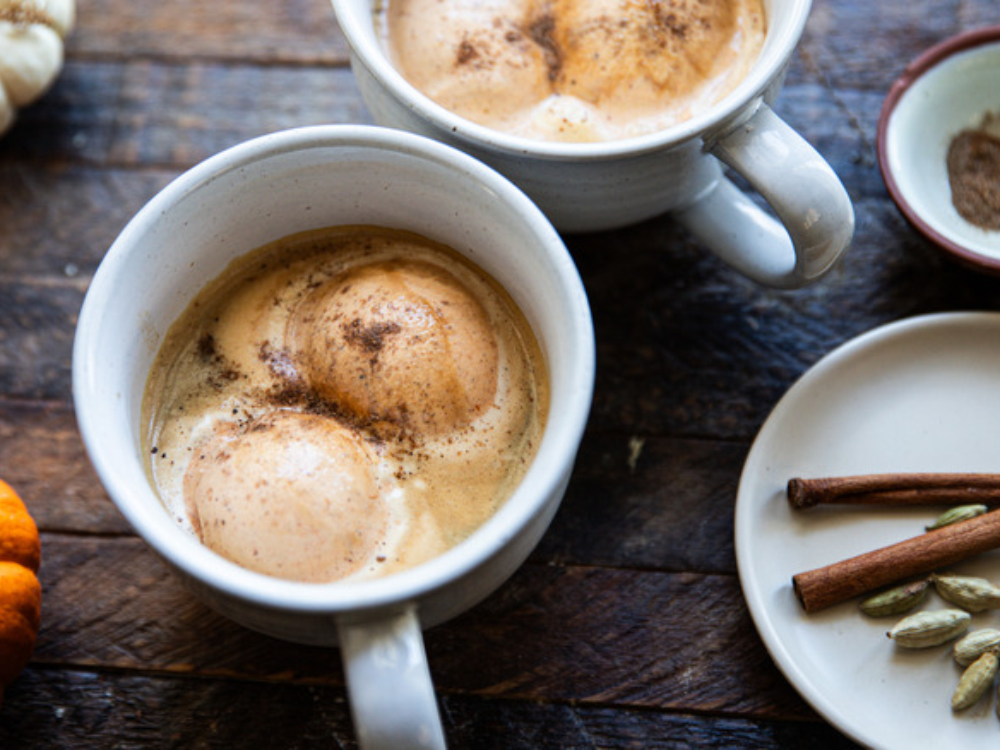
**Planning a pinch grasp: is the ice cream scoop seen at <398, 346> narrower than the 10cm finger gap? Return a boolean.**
true

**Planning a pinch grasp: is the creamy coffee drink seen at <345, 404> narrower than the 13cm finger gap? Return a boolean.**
true

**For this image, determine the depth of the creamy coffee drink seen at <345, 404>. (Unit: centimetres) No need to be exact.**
31cm

